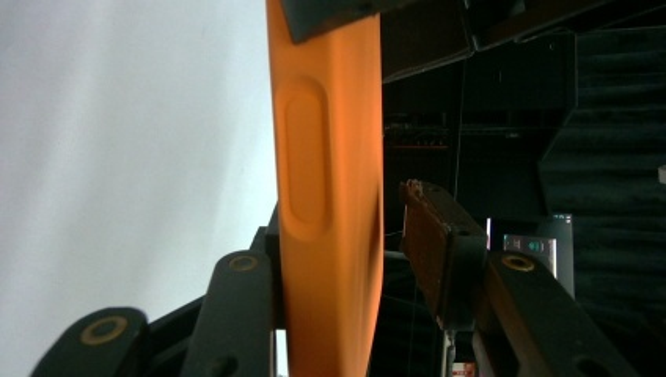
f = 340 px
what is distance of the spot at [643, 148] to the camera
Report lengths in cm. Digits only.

179.7

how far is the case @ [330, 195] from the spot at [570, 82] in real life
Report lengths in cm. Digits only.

164.5

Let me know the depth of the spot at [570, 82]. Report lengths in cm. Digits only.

133.5

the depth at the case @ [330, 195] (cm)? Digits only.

5.2

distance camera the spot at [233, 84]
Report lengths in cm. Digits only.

23.0

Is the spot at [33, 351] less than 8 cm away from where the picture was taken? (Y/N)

N

